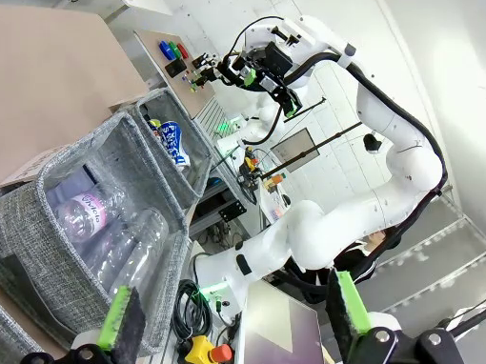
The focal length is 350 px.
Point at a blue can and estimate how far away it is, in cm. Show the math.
Location: (171, 128)
Edge pixels: (168, 121), (183, 168)
Size in pixels = sqrt((183 - 168)^2 + (168 - 121)^2) = 49 px
Actual size: about 11.8 cm
Depth = focal length * actual size / size in pixels = 350 * 11.8 / 49 = 84.3 cm
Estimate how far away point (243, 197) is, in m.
2.014
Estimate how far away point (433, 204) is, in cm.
361.0
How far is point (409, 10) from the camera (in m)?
2.391
